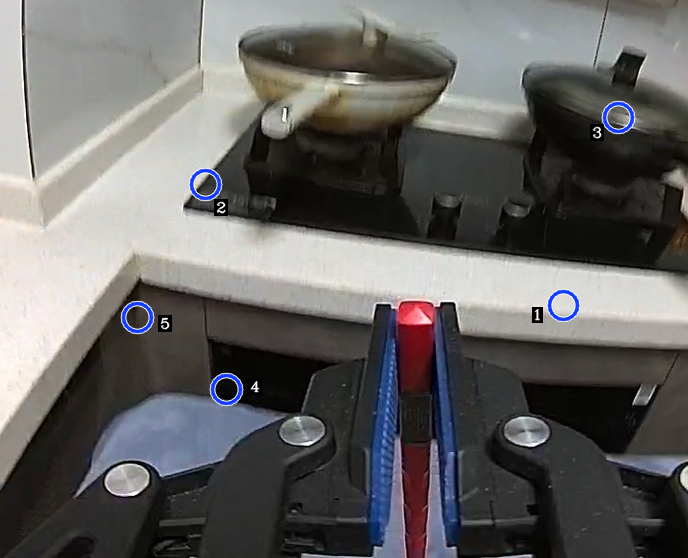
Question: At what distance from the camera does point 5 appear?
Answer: around 693 mm

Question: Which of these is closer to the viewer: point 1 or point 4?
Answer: point 1

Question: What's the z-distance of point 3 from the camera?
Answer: around 668 mm

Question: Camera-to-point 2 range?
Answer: around 764 mm

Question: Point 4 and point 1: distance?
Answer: around 442 mm

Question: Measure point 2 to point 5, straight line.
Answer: around 205 mm

